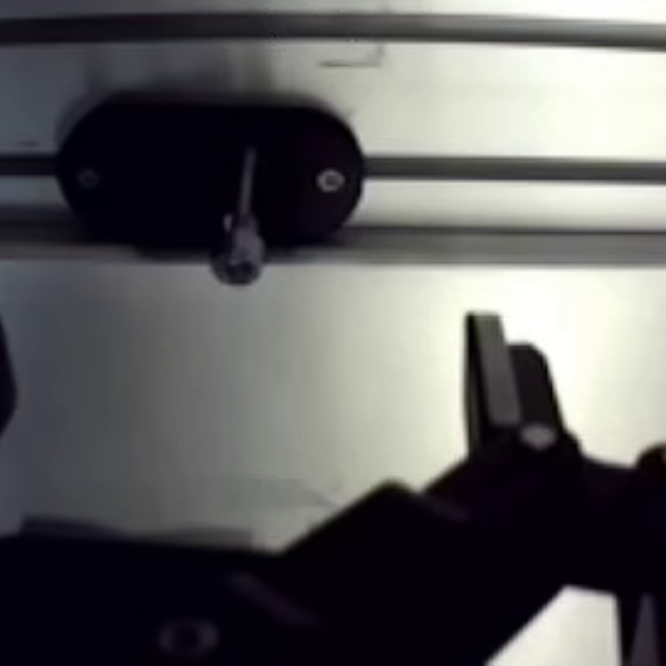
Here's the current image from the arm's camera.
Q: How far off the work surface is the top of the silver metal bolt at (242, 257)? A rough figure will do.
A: ~0.05 m.
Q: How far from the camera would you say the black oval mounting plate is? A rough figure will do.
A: ~0.30 m.
